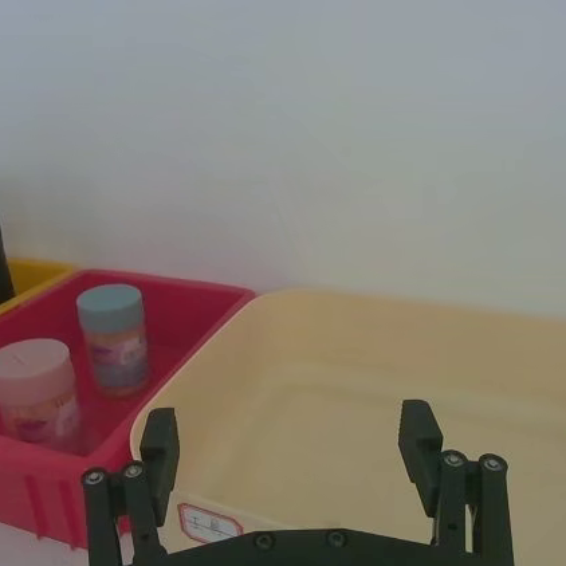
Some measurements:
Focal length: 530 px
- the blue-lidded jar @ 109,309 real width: 4.4 centimeters.
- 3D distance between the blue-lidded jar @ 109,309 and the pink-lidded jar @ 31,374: 9.2 centimeters.
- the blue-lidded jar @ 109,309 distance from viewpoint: 38.7 centimeters.
